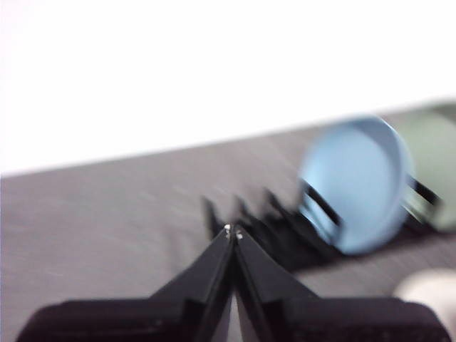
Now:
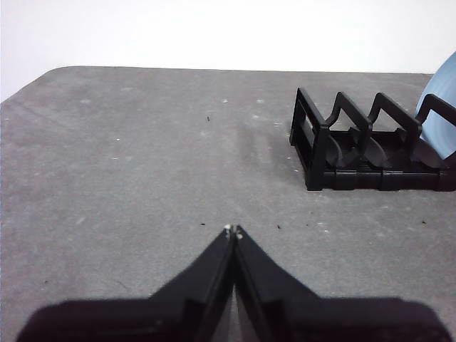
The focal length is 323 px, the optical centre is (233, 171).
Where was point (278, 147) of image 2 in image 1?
[197, 245]
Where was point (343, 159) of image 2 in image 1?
hidden
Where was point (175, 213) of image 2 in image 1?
out of view
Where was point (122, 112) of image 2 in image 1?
[48, 234]
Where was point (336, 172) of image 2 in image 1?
hidden
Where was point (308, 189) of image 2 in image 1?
hidden
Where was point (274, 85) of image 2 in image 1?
[189, 163]
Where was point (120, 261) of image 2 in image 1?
out of view
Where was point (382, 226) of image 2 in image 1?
hidden
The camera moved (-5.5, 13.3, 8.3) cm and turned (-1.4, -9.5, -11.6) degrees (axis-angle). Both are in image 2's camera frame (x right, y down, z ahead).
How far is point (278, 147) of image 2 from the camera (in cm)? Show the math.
In image 1: (197, 245)
Lens distortion: small
Without the rotation = (197, 245) rotated by (1.4, 9.5, 11.6) degrees = (237, 233)
Shift in y = 233 − 147 = 86 px
Pixels from centre = 233 − 171 = 62 px
Depth = (focal length × move down − pixels from centre × move ahead) ÷ shift = (323 × 13.3 − 62 × 8.3) ÷ 86 = (4295.9 − 514.6) ÷ 86 = 3781.3 ÷ 86 = 44.0 cm
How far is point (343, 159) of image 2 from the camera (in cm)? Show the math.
In image 1: hidden, so can't triangulate
Depth by eye ≈ 37.0 cm
